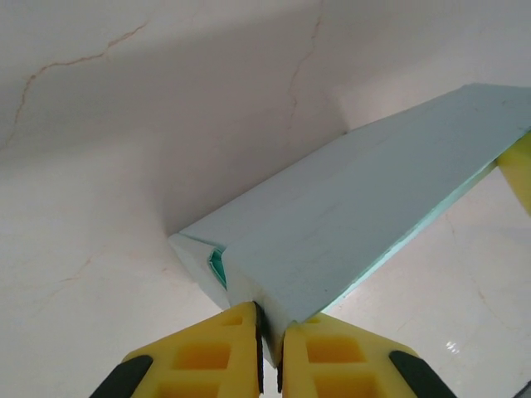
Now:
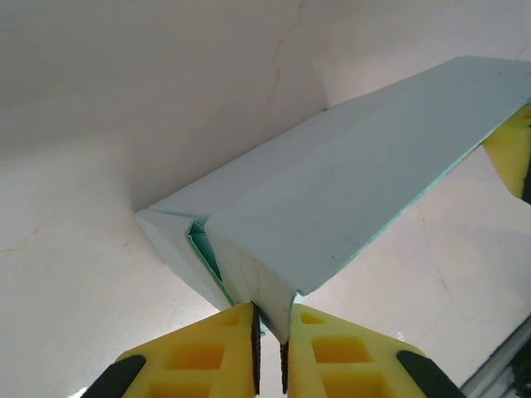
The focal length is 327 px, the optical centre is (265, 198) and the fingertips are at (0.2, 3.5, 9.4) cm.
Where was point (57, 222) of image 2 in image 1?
[104, 253]
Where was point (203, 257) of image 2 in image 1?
[222, 280]
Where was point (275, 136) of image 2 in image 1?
[296, 161]
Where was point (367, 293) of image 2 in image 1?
[398, 306]
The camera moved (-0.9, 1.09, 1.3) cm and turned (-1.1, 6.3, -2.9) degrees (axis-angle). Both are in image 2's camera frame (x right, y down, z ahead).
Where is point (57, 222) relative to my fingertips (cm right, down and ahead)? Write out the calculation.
Match in image 1: (104, 253)
Lens distortion: small
With the camera's turn undone = (104, 253) rotated by (1.1, -6.3, 2.9) degrees = (54, 240)
Parallax in y = 240 − 222 = 18 px
Pixels from centre = 240 − 198 = 42 px
Depth = (focal length × move down − pixels from centre × move ahead) / parallax = (327 × 1.09 − 42 × 1.3) / 18 = (356.43 − 54.6) / 18 = 301.83 / 18 = 16.8 cm
Right of the camera ≈ -10.9 cm
Down from the camera ≈ 1.2 cm
From the fingertips = (right, down, depth) − fingertips = (-10.9, 1.2, 16.8) − (0.2, 3.5, 9.4) = (-11.1, -2.3, 7.4) cm
If I closed now, would that point be between the fingertips? no
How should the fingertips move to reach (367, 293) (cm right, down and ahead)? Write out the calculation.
Match in image 1: (398, 306)
Lens distortion: small
With the camera's turn undone = (398, 306) rotated by (1.1, -6.3, 2.9) degrees = (352, 301)
Parallax in x = 352 − 367 = -15 px
Pixels from centre = 352 − 265 = 87 px
Depth = (focal length × move right − pixels from centre × move ahead) / parallax = (327 × (-0.9) − 87 × 1.3) / (-15) = (-294.3 − 113.1) / (-15) = -407.4 / (-15) = 27.2 cm
Right of the camera = (x − centre x) × depth / focal length = (367 − 265) × 27.2 / 327 = 8.5 cm
Down from the camera = (y − centre y) × depth / focal length = (293 − 198) × 27.2 / 327 = 7.9 cm
From the fingertips = (right, down, depth) − fingertips = (8.5, 7.9, 27.2) − (0.2, 3.5, 9.4) = (8.3, 4.4, 17.8) cm
If I closed now, would that point be between the fingertips? no
